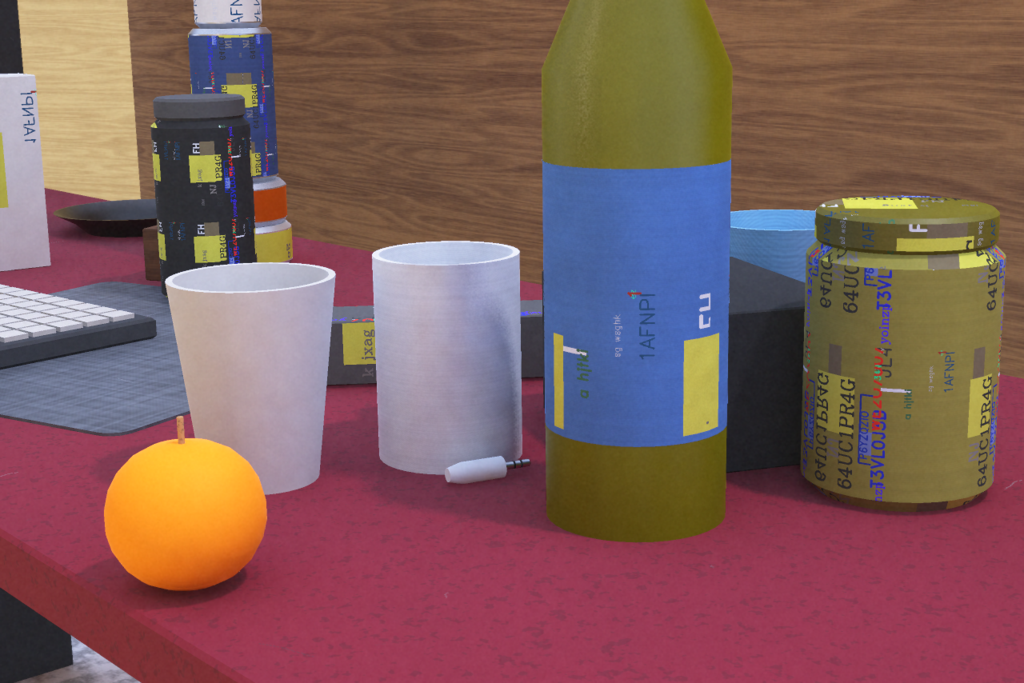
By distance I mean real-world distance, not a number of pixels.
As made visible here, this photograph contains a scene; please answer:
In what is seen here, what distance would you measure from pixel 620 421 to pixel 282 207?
0.700 meters

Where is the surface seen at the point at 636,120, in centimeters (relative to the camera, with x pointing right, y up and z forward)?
(4.7, 8.4, 58.2)

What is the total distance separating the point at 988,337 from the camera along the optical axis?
2.095ft

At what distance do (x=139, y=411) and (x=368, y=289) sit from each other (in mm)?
360

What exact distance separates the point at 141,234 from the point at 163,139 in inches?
14.67

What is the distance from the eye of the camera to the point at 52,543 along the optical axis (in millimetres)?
628

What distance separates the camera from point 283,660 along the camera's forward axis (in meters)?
0.515

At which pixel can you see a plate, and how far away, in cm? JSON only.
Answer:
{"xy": [112, 213], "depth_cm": 151.5}

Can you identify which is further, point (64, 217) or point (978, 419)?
point (64, 217)

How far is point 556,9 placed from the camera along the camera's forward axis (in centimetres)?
134.5

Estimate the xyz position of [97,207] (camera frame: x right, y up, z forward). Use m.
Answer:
(-0.408, 0.132, 1.515)

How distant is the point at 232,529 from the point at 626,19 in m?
0.240

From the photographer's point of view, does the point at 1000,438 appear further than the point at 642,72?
Yes

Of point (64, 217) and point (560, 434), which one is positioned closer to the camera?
point (560, 434)

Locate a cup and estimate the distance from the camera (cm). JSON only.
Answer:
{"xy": [258, 362], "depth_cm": 66.4}

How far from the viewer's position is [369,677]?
0.501 m

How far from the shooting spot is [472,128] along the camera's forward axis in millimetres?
1458

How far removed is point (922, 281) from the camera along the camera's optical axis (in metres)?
0.622

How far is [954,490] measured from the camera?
2.114 feet
